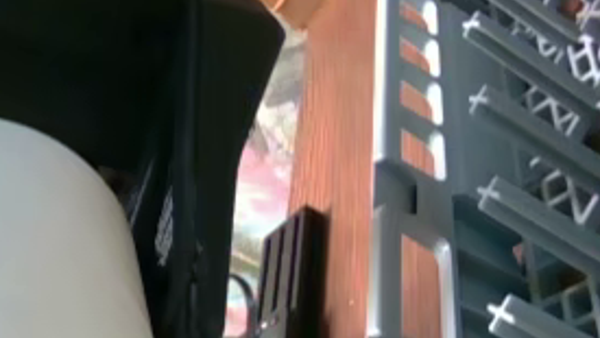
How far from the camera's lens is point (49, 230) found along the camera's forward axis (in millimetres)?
86

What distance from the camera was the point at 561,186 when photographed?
0.370m

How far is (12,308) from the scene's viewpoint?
66 millimetres

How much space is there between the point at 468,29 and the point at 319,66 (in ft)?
1.413

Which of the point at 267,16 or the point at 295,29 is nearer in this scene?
the point at 267,16

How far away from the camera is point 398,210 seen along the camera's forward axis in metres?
0.334

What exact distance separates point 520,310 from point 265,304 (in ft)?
1.078

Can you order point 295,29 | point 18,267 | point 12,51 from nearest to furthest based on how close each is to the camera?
1. point 18,267
2. point 12,51
3. point 295,29

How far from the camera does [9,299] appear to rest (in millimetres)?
67

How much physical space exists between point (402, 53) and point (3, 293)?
1.268ft

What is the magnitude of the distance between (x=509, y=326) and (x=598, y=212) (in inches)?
4.78

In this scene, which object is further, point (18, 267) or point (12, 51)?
point (12, 51)

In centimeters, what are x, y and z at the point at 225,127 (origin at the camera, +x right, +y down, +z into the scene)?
(-1.4, -0.7, 12.8)

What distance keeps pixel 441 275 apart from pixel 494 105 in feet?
0.248

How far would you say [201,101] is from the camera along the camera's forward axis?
0.425 feet

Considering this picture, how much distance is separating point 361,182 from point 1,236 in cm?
50.1

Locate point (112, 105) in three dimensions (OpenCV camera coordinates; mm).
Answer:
(-42, -14, 153)

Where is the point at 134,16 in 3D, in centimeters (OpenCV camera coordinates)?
(-3.5, -3.2, 14.7)

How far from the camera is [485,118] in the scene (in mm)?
317

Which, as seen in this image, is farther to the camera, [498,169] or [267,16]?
[498,169]

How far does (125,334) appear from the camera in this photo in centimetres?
8.2

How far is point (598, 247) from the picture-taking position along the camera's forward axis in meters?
0.301

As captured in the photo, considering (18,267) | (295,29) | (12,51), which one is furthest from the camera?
(295,29)
